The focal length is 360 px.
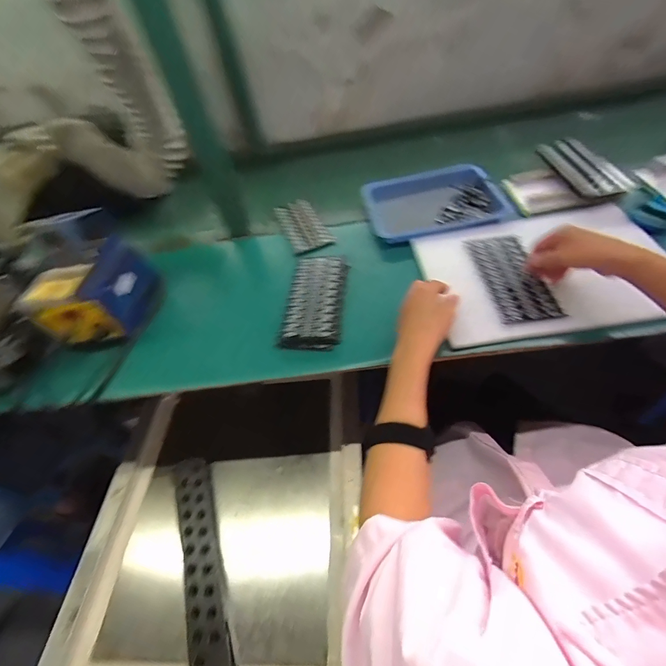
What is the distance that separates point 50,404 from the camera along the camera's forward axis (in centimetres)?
51.3

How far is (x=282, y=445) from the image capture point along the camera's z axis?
690mm

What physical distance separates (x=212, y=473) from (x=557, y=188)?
2.452 feet

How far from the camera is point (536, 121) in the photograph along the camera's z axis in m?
0.842

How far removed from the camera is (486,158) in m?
0.786

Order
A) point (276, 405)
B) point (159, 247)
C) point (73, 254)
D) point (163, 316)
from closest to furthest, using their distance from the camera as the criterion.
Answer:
point (73, 254), point (163, 316), point (276, 405), point (159, 247)

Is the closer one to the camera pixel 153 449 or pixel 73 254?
pixel 73 254

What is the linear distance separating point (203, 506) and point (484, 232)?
609 millimetres

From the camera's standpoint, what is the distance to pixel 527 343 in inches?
17.74

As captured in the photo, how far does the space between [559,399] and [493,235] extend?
0.955 feet

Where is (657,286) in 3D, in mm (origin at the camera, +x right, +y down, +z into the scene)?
(339, -48, 376)

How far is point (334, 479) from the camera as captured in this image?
22.16 inches

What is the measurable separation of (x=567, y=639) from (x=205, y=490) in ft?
1.748

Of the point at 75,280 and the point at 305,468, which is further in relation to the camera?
the point at 305,468

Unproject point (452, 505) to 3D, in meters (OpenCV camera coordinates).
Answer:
(0.159, 0.230, 0.481)

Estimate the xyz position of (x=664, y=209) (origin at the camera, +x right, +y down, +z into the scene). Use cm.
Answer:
(49.5, -18.5, 53.9)

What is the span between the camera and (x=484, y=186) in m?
0.629

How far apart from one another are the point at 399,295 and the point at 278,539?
0.391 m

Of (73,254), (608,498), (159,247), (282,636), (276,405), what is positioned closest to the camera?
(608,498)

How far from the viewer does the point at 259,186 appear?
96.3 cm

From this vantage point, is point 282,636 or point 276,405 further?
point 276,405

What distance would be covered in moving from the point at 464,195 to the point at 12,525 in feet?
3.437

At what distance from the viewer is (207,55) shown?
2.517 ft
